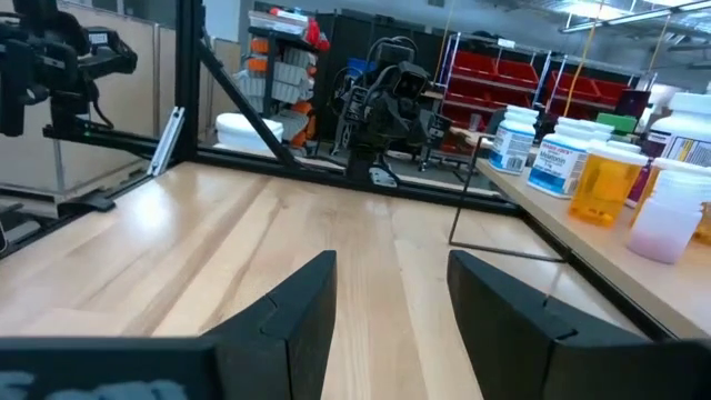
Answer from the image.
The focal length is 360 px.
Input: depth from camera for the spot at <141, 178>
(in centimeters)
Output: 60.5 cm
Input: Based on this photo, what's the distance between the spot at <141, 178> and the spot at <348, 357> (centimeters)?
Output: 49.3 cm
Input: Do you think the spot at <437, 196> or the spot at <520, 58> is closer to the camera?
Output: the spot at <437, 196>
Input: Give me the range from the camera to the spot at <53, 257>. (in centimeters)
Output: 36.9 cm
